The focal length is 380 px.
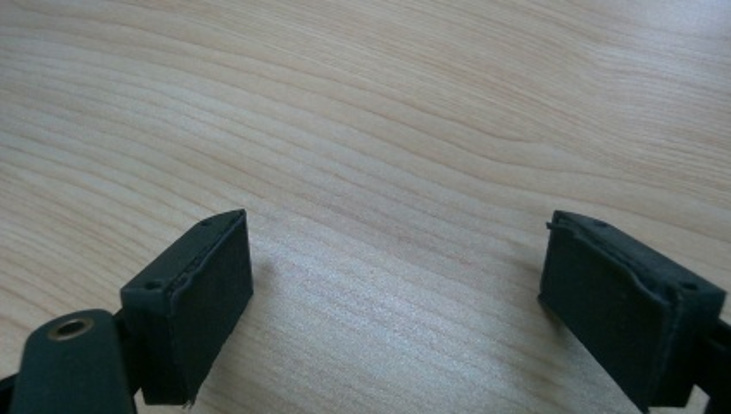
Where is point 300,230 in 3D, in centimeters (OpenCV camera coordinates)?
(-1.9, 0.7, 11.3)

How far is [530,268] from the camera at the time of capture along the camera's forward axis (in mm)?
107

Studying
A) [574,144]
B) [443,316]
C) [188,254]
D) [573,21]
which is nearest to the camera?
[188,254]

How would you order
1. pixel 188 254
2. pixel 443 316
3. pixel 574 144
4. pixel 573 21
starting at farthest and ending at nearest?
pixel 573 21
pixel 574 144
pixel 443 316
pixel 188 254

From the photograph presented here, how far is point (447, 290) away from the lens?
10.5 centimetres

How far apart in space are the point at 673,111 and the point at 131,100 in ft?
0.642

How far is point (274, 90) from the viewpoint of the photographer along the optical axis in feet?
0.456

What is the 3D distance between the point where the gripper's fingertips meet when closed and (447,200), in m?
0.020

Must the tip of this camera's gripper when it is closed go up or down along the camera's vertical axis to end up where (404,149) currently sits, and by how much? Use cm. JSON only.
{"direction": "up", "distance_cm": 2.6}

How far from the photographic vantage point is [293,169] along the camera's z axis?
4.84 inches

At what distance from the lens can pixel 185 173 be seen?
12.2 cm

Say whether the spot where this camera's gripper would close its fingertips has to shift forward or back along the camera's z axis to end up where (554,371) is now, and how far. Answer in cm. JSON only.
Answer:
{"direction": "back", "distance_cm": 1.8}

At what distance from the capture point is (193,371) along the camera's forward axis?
0.214 feet

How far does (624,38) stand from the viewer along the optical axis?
151 mm

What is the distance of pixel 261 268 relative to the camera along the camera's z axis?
10.8 centimetres

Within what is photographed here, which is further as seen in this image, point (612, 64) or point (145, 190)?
point (612, 64)

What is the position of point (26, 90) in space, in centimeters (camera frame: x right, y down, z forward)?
(-12.5, -4.3, 13.8)

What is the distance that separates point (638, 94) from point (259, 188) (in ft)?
0.461

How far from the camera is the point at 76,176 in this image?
0.121 metres

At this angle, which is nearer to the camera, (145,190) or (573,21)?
(145,190)

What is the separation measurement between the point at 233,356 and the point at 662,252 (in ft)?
0.406

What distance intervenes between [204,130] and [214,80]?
0.078 feet

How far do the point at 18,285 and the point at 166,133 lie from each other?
0.199 ft

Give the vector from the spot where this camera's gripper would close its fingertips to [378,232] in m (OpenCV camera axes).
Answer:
(-0.005, 0.001, 0.000)

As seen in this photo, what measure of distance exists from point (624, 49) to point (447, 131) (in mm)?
86

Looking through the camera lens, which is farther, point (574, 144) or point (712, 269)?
point (574, 144)

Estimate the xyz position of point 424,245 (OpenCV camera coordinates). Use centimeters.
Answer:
(1.8, 1.2, 11.1)
